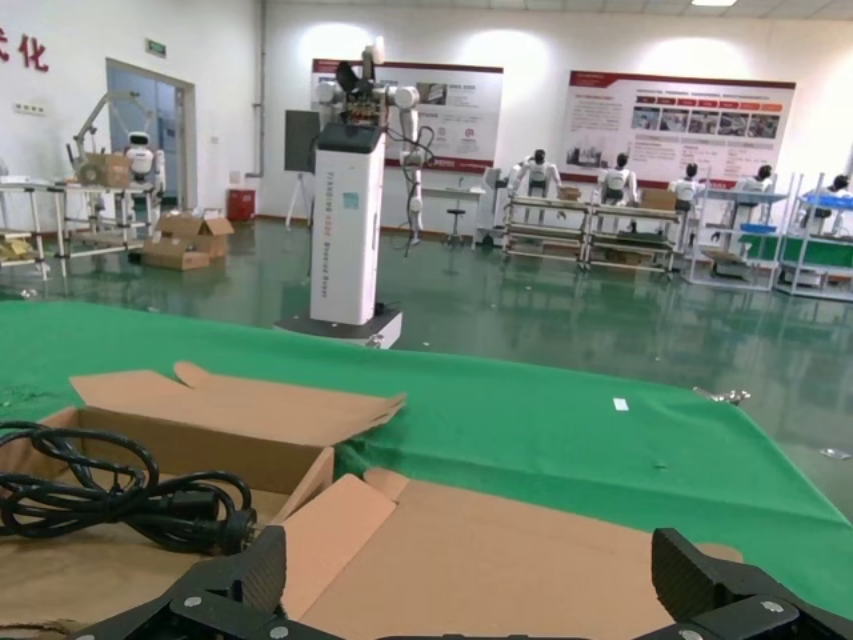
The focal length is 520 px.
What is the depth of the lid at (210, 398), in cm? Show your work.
Actual size: about 33.2 cm
Opposite edges: (74, 378), (380, 424)
Apparent size = sqrt((380 - 74)^2 + (424 - 378)^2) = 309 px
Distance = focal length * actual size / apparent size = 520 * 33.2 / 309 = 55.9 cm
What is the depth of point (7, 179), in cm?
405.7
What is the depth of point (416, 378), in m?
0.738
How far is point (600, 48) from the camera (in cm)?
587.7
